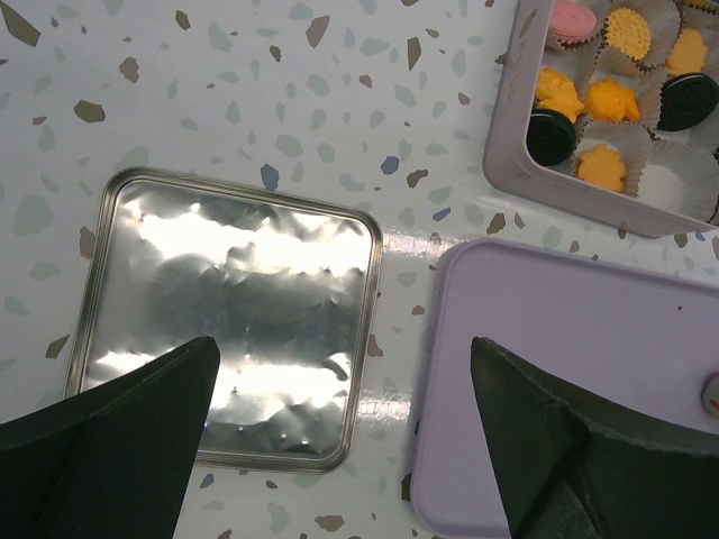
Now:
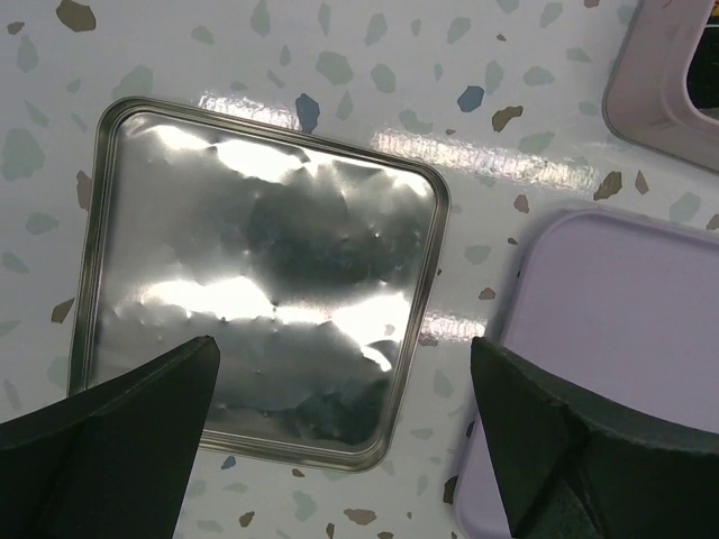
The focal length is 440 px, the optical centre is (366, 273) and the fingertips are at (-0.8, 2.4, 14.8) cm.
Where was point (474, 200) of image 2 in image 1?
[400, 238]
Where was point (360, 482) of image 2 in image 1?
[327, 487]
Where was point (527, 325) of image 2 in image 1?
[450, 332]
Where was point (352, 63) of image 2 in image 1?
[302, 142]
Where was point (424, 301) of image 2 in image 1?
[368, 318]
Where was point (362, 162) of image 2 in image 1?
[313, 212]
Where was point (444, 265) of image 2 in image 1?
[382, 289]
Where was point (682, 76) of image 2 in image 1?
[524, 144]
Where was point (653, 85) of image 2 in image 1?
[510, 151]
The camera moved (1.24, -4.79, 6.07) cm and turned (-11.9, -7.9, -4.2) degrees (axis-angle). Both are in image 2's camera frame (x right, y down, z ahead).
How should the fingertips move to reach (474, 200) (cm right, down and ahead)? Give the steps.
Same point in image 1: (400, 238)
Lens distortion: small
Without the rotation = (400, 238) rotated by (11.9, 7.9, 4.2) degrees = (471, 146)
Shift in y = 146 - 200 = -54 px
Pixels from centre = 146 - 273 = -127 px
Depth = (focal length * move down - pixels from centre * move ahead) / shift = (440 * (-4.79) - (-127) * 6.07) / (-54) = (-2107.6 - (-770.89)) / (-54) = -1336.71 / (-54) = 24.8 cm
Right of the camera = (x - centre x) * depth / focal length = (474 - 366) * 24.8 / 440 = 6.1 cm
Down from the camera = (y - centre y) * depth / focal length = (200 - 273) * 24.8 / 440 = -4.1 cm
From the fingertips = (right, down, depth) - fingertips = (6.1, -4.1, 24.8) - (-0.8, 2.4, 14.8) = (6.9, -6.5, 10.0) cm
Between the fingers? no
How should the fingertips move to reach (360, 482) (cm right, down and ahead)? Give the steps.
Same point in image 1: (327, 487)
Lens distortion: small
Without the rotation = (327, 487) rotated by (11.9, 7.9, 4.2) degrees = (377, 381)
Shift in y = 381 - 482 = -101 px
Pixels from centre = 381 - 273 = 108 px
Depth = (focal length * move down - pixels from centre * move ahead) / shift = (440 * (-4.79) - 108 * 6.07) / (-101) = (-2107.6 - 655.56) / (-101) = -2763.16 / (-101) = 27.4 cm
Right of the camera ≈ -0.4 cm
Down from the camera ≈ 13.2 cm
From the fingertips = (right, down, depth) - fingertips = (-0.4, 13.2, 27.4) - (-0.8, 2.4, 14.8) = (0.4, 10.8, 12.6) cm
Between the fingers? no
